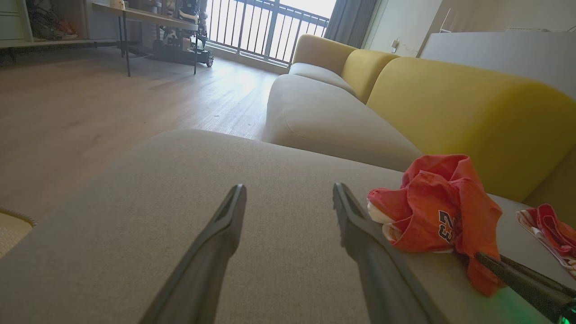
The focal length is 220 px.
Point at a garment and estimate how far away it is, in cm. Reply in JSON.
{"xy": [441, 208], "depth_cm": 28.1}
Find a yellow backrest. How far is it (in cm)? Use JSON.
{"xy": [365, 64], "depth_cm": 189.8}
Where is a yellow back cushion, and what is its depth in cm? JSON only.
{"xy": [488, 115], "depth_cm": 66.3}
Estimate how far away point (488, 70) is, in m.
0.764
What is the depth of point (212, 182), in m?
0.311
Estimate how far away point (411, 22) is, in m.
1.947
